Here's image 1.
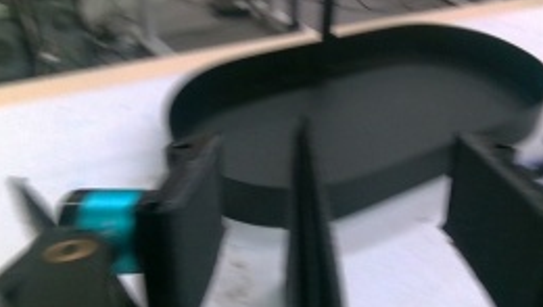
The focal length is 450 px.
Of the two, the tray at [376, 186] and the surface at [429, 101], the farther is the surface at [429, 101].
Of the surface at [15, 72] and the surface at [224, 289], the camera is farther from the surface at [15, 72].
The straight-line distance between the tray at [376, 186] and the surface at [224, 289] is 0.099 m.
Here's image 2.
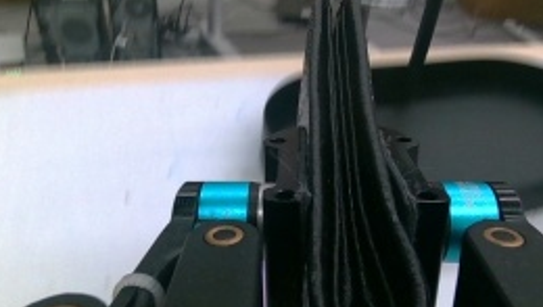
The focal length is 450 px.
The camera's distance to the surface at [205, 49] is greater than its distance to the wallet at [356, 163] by 1.773 m.
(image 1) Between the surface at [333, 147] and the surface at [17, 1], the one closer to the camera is the surface at [333, 147].
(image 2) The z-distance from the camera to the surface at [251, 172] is 0.296 m.
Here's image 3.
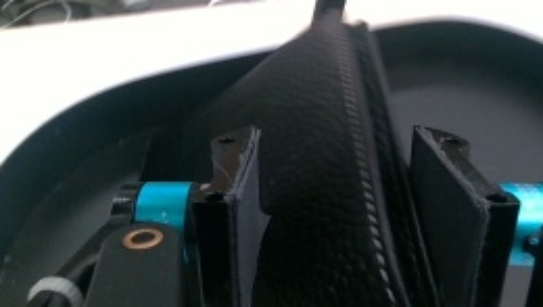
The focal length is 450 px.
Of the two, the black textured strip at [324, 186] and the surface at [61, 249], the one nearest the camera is the black textured strip at [324, 186].
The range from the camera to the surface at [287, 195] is 0.107 m.
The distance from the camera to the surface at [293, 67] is 0.133 m.
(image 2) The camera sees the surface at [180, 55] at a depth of 1.809 m.
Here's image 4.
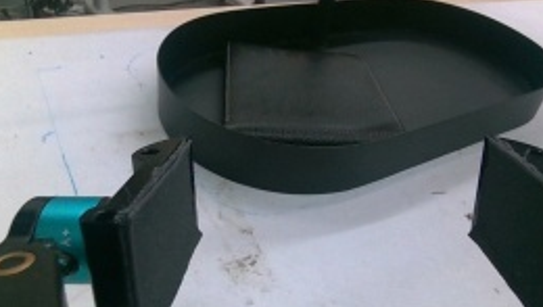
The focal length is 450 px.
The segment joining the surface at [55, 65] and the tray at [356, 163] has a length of 0.200 m.
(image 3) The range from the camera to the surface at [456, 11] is 0.332 m.
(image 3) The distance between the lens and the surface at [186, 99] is 0.194 m.
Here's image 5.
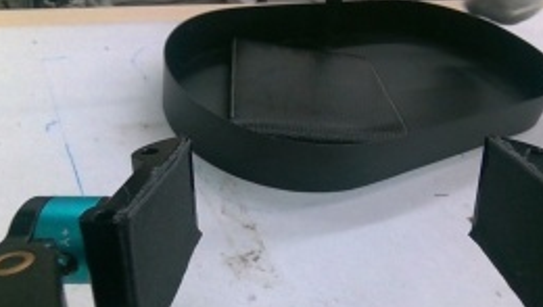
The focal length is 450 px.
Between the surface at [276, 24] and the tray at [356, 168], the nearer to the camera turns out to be the tray at [356, 168].
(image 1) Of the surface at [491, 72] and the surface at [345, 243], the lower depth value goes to the surface at [345, 243].
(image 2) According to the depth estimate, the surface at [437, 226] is 0.083 m from the camera.
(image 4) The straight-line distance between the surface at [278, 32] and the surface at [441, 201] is 0.176 m.
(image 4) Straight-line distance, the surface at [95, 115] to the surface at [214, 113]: 0.065 m.
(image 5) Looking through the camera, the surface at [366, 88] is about 0.293 m away.
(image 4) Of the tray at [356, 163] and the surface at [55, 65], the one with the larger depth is the surface at [55, 65].
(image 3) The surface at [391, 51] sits 0.243 m from the camera.
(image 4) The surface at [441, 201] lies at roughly 0.235 m from the camera.
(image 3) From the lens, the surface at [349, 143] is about 0.100 m away.
